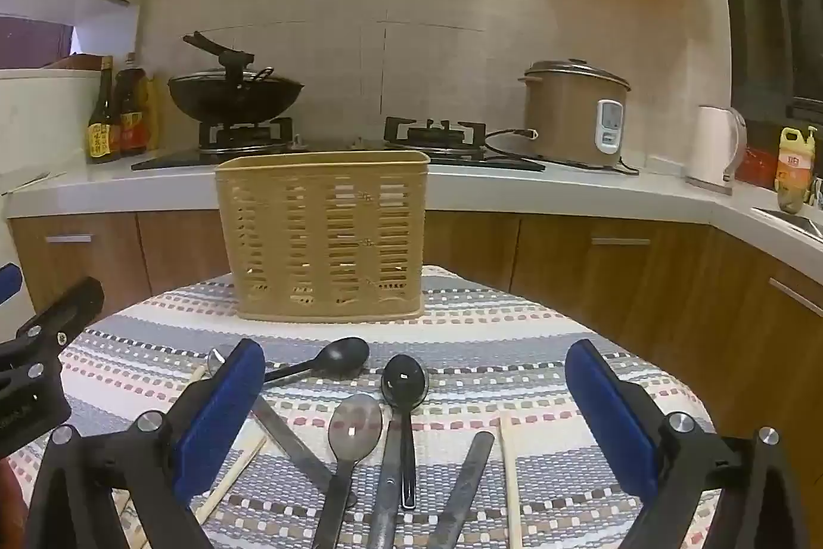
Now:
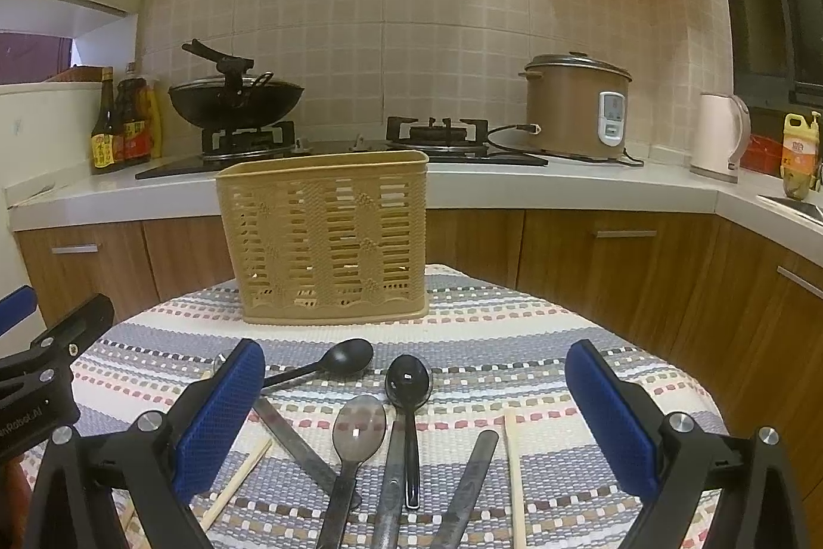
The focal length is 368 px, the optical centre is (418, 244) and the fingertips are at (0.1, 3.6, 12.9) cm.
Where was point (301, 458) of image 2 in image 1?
[296, 456]
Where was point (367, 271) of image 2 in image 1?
[365, 270]
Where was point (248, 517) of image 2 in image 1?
[242, 514]
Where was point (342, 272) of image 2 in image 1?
[339, 270]
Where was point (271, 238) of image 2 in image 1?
[268, 234]
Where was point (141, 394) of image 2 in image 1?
[133, 388]
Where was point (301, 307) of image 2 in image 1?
[297, 304]
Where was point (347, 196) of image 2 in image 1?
[347, 194]
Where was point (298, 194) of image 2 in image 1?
[297, 190]
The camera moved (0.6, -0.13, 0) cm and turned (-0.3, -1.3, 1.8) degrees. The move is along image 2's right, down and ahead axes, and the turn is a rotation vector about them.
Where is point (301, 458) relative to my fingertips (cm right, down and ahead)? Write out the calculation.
Same point in image 1: (296, 456)
Lens distortion: large, but it has little effect on this depth
Without the rotation = (296, 456) rotated by (0.3, 1.3, -1.8) degrees = (312, 456)
Disparity in x = 312 - 301 = 11 px
Pixels from centre = 312 - 418 = -106 px
Depth = (focal length * move right - pixels from centre * move ahead) / disparity = (368 * 0.6 - (-106) * 0) / 11 = (220.8 - 0) / 11 = 220.8 / 11 = 20.1 cm
Right of the camera ≈ -7.6 cm
Down from the camera ≈ 13.9 cm
Offset = (right, down, depth) - fingertips = (-7.6, 13.9, 20.1) - (0.1, 3.6, 12.9) = (-7.7, 10.3, 7.2) cm
Is that point where the fingertips would close? no
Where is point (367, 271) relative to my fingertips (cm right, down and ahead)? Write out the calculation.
Same point in image 1: (365, 270)
Lens distortion: small
Without the rotation = (365, 270) rotated by (0.3, 1.3, -1.8) degrees = (374, 270)
Disparity in x = 374 - 367 = 7 px, too small to triangulate
Depth ≈ 32.2 cm
Right of the camera = (x - centre x) * depth / focal length = (367 - 418) * 32.2 / 368 = -4.5 cm
Down from the camera = (y - centre y) * depth / focal length = (271 - 244) * 32.2 / 368 = 2.4 cm
Offset = (right, down, depth) - fingertips = (-4.5, 2.4, 32.2) - (0.1, 3.6, 12.9) = (-4.6, -1.2, 19.3) cm
Is that point where the fingertips would close? no
